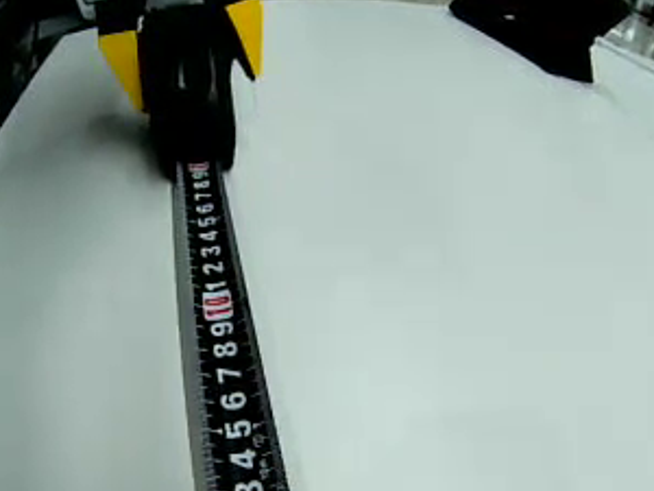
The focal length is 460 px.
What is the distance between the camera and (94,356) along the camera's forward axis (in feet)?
0.498

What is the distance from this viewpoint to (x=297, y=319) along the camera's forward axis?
16.7cm

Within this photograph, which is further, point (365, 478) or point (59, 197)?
point (59, 197)

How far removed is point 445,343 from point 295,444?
68 mm

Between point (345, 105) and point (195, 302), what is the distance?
0.637 feet

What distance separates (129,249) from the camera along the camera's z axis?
19.6cm

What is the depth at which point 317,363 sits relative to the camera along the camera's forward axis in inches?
6.07

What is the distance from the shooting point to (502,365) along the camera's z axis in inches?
6.31

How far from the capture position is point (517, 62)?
1.436 feet

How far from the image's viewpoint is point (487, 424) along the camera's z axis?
14.2 cm

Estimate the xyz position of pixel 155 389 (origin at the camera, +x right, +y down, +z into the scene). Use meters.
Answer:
(-0.058, 0.048, 0.144)

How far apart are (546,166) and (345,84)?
160 mm

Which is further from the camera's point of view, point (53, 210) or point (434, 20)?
point (434, 20)

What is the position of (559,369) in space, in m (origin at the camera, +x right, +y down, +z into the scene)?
(0.093, 0.044, 0.161)

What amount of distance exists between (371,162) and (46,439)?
206 mm

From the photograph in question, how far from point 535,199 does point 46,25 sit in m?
1.138

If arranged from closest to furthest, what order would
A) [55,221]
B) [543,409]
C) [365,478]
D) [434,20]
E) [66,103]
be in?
[365,478], [543,409], [55,221], [66,103], [434,20]

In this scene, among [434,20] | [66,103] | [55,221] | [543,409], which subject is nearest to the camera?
[543,409]

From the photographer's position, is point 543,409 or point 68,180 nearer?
point 543,409

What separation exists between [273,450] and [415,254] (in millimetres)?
105

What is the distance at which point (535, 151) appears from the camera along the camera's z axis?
0.282 m

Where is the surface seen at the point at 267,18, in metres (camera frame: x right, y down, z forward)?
(-0.062, -0.275, 0.504)

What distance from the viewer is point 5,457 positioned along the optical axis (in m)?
0.117
